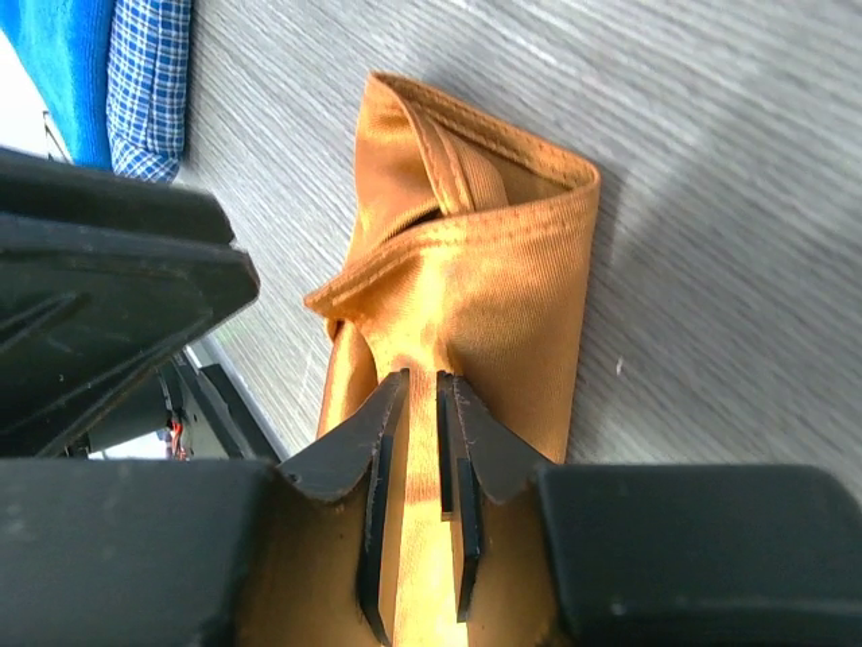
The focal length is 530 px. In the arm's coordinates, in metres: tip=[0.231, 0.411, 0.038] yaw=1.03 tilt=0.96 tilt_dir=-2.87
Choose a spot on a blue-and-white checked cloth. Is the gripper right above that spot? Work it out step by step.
Blue-and-white checked cloth: pixel (148, 54)
Where the gripper would land: (426, 385)
Offset right in the image ≈ -0.174 m
Offset up in the image ≈ 0.109 m
Image right, in the arm's axes = (cos(yaw), sin(yaw)) = (cos(1.03), sin(1.03)) = (0.515, 0.857)
Image up, in the arm's axes = (-sin(yaw), cos(yaw)) = (-0.857, 0.515)
Move = offset right × image right + offset up × image up = -0.174 × (0.515, 0.857) + 0.109 × (-0.857, 0.515) = (-0.183, -0.093) m
New position = tip + move = (0.231, 0.411) + (-0.183, -0.093) = (0.048, 0.318) m
Distance to move = √((-0.183)² + (-0.093)²) = 0.205 m
Lined up (within 0.02 m)? 0.205 ≥ 0.02, so no
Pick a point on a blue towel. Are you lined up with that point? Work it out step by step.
Blue towel: pixel (58, 39)
Where the gripper would land: (426, 385)
Offset right in the image ≈ -0.229 m
Offset up in the image ≈ 0.120 m
Image right, in the arm's axes = (cos(yaw), sin(yaw)) = (cos(1.03), sin(1.03)) = (0.515, 0.857)
Image up, in the arm's axes = (-sin(yaw), cos(yaw)) = (-0.857, 0.515)
Move = offset right × image right + offset up × image up = -0.229 × (0.515, 0.857) + 0.120 × (-0.857, 0.515) = (-0.221, -0.134) m
New position = tip + move = (0.231, 0.411) + (-0.221, -0.134) = (0.010, 0.277) m
Distance to move = √((-0.221)² + (-0.134)²) = 0.258 m
Lined up (within 0.02 m)? 0.258 ≥ 0.02, so no
